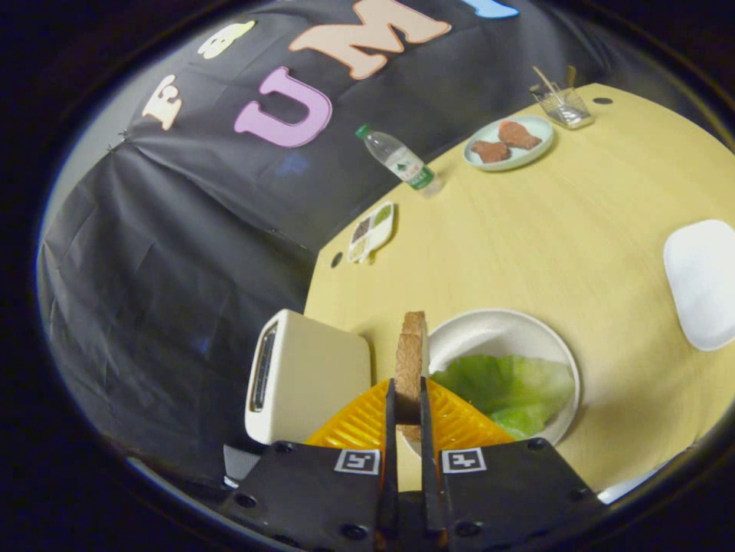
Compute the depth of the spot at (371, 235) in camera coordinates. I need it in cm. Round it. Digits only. 61
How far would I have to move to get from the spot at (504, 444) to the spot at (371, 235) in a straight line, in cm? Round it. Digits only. 58
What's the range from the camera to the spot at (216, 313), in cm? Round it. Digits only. 81
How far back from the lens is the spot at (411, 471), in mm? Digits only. 208
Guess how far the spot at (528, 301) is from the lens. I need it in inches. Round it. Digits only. 10
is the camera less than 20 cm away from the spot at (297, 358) No
